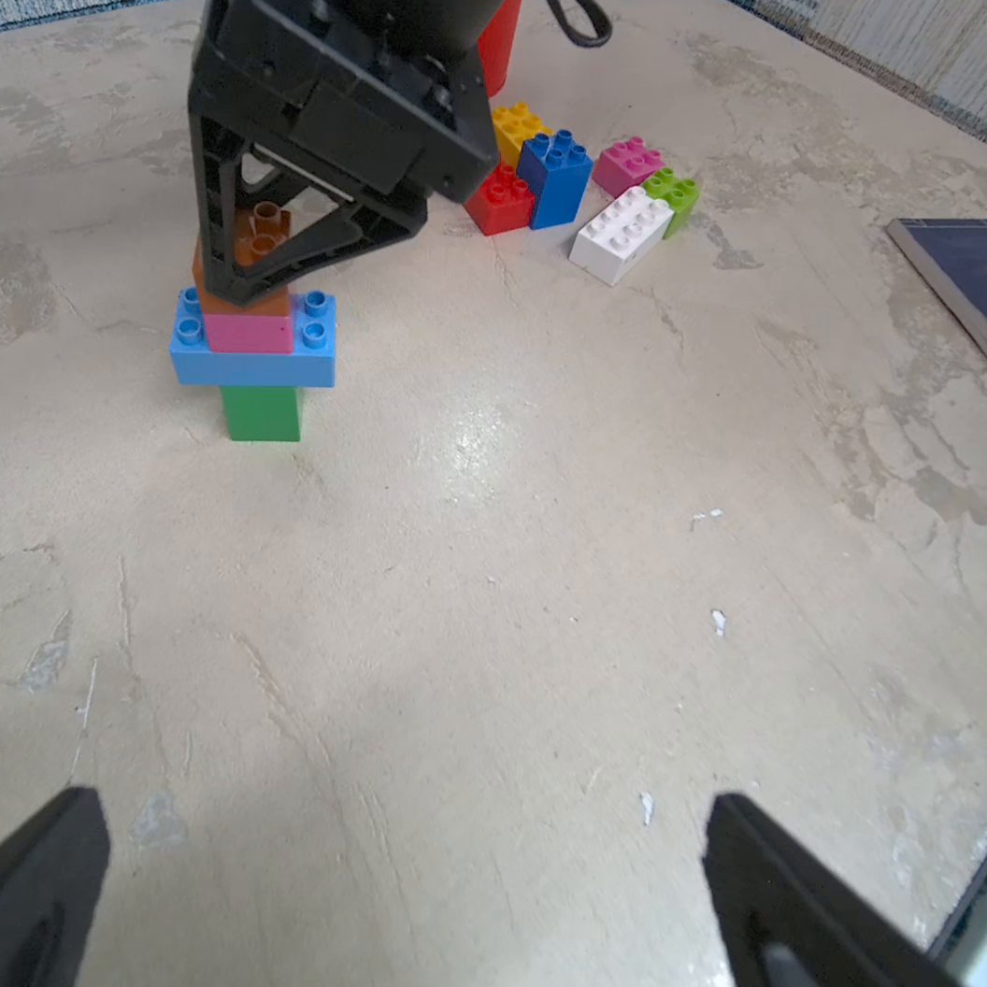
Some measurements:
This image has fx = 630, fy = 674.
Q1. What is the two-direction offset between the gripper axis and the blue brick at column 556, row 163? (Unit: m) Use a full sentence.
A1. To line the gripper up with the blue brick at column 556, row 163 in its own frame, it should move 0.082 m to the right and 0.071 m up.

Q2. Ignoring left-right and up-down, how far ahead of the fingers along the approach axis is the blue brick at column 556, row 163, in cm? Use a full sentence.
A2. Counting only the direction the gripper points, the blue brick at column 556, row 163 is ahead of the jaw tips by 33.5 cm.

